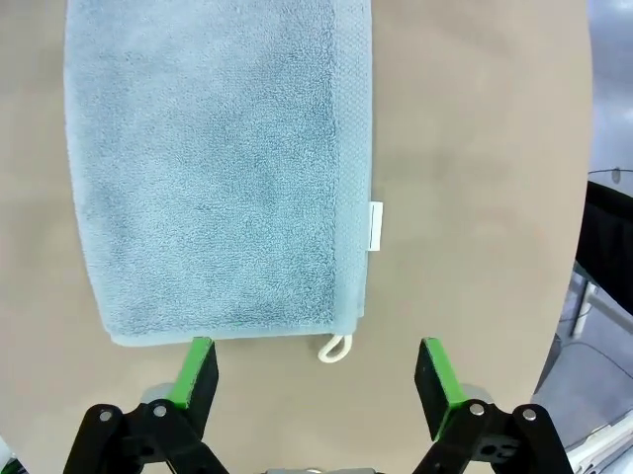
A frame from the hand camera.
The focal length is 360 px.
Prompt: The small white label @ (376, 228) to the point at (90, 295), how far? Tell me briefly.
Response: Looks like 7.6 inches.

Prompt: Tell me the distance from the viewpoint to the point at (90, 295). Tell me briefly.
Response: Around 8.0 inches.

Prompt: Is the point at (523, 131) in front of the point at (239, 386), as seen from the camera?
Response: yes

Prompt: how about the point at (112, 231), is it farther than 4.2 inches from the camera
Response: yes

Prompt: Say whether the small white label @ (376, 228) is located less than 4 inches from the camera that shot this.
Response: no

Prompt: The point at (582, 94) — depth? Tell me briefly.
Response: About 7.9 inches from the camera.

